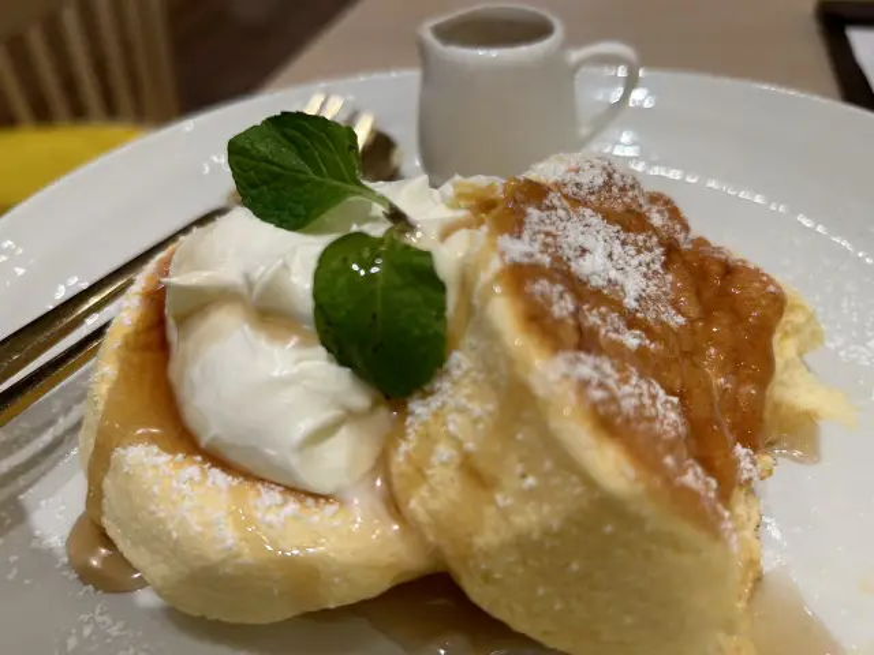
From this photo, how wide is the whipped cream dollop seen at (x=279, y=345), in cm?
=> 5.5 cm
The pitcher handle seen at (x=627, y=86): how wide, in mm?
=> 21 mm
